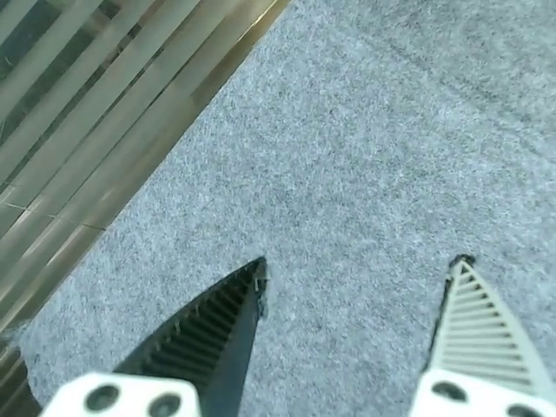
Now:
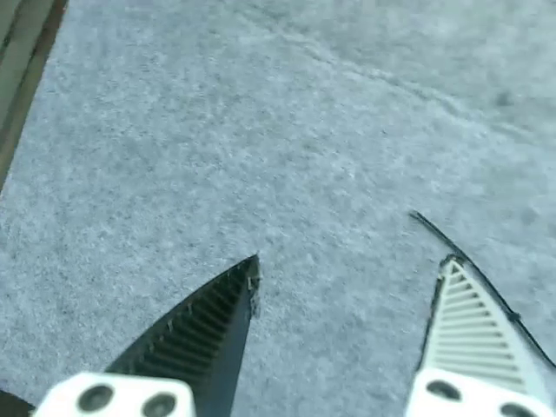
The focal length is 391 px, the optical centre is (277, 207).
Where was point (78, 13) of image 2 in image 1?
[271, 50]
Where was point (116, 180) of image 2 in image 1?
[256, 222]
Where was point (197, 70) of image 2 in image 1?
[386, 132]
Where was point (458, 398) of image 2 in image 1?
on the gripper
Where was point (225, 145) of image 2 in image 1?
[397, 219]
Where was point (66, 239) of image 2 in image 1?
[179, 268]
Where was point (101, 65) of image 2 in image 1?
[278, 104]
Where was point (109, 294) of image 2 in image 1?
hidden
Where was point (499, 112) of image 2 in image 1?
out of view
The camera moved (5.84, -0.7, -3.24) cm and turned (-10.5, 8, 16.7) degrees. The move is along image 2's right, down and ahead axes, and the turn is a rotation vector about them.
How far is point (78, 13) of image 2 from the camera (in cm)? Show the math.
Same point in image 1: (271, 50)
Lens distortion: small
Without the rotation = (271, 50) rotated by (10.5, -8, -16.7) degrees = (151, -26)
Parallax in x = 151 − 78 = 73 px
Pixels from centre = 151 − 277 = -126 px
Depth = (focal length × move right − pixels from centre × move ahead) ÷ parallax = (391 × 5.84 − (-126) × (-3.24)) ÷ 73 = (2283.44 − 408.24) ÷ 73 = 1875.2 ÷ 73 = 25.7 cm
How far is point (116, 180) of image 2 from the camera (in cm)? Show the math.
Same point in image 1: (256, 222)
Lens distortion: small
Without the rotation = (256, 222) rotated by (10.5, -8, -16.7) degrees = (195, 164)
Parallax in x = 195 − 116 = 79 px
Pixels from centre = 195 − 277 = -82 px
Depth = (focal length × move right − pixels from centre × move ahead) ÷ parallax = (391 × 5.84 − (-82) × (-3.24)) ÷ 79 = (2283.44 − 265.68) ÷ 79 = 2017.76 ÷ 79 = 25.5 cm
